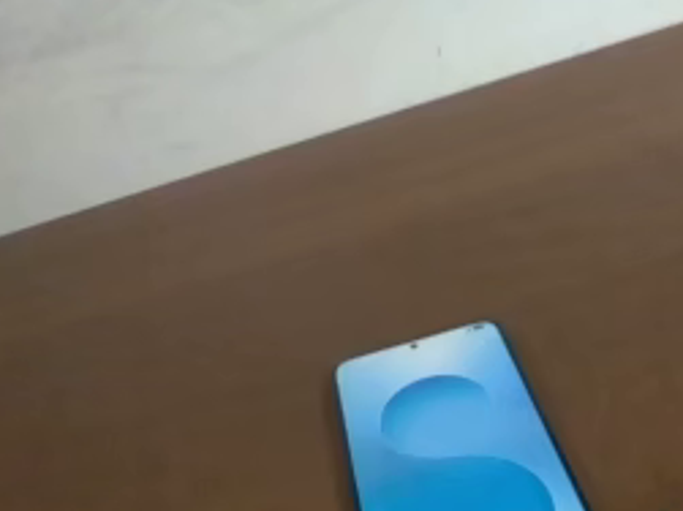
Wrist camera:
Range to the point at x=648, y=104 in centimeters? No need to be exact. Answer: 54 cm.
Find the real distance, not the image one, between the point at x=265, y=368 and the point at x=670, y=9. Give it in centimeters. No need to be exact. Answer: Roughly 40 cm in a straight line.
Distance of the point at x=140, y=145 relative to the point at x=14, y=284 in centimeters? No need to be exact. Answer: Looks like 13 cm.
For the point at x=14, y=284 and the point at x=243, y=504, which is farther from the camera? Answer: My answer is the point at x=14, y=284.
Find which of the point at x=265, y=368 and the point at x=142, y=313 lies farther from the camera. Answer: the point at x=142, y=313
